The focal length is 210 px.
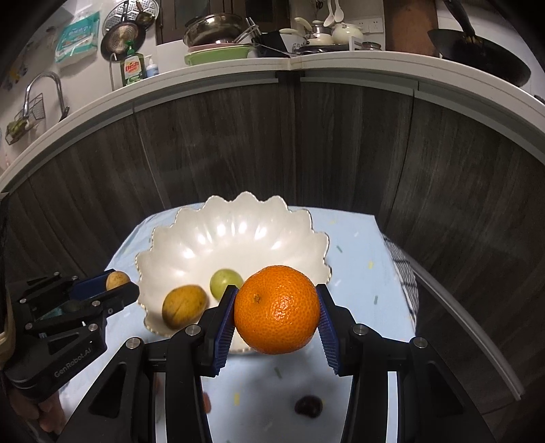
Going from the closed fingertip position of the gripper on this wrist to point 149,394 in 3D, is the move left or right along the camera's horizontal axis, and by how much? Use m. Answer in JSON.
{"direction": "left", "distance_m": 0.044}

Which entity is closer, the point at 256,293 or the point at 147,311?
the point at 256,293

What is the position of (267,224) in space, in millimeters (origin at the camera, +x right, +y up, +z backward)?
(-14, 19, -364)

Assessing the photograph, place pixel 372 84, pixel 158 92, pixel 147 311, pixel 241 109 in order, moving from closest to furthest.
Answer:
pixel 147 311 < pixel 372 84 < pixel 158 92 < pixel 241 109

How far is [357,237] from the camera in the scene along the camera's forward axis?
1.195 ft

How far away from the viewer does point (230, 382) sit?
20.2cm

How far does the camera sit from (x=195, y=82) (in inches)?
15.17

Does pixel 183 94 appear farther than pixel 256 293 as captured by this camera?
Yes

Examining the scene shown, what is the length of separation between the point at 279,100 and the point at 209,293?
1.750 feet

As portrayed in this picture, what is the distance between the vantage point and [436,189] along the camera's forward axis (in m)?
0.27

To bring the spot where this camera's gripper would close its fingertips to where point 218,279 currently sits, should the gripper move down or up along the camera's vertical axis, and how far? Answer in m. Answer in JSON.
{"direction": "down", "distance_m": 0.022}

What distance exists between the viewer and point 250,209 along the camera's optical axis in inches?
14.71

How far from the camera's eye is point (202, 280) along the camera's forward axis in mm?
315

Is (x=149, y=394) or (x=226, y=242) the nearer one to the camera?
(x=149, y=394)

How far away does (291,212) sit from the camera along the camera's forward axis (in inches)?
13.48

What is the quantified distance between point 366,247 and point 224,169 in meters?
0.44

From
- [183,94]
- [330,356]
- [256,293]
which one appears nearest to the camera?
[330,356]

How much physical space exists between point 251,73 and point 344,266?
0.52 meters

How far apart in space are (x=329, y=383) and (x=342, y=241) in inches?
9.44

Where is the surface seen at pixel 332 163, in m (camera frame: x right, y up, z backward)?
(0.147, 0.184, -0.505)

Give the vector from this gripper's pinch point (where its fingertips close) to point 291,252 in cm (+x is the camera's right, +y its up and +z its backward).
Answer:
(2.4, 0.9, -20.1)

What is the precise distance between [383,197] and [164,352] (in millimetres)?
446

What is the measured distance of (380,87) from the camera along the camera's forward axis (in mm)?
278

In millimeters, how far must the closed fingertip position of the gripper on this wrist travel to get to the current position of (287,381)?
152

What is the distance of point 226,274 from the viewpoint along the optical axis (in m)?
0.27

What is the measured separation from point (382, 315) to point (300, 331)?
22.5 centimetres

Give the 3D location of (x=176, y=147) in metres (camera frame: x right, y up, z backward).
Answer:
(-0.253, 0.227, -0.466)
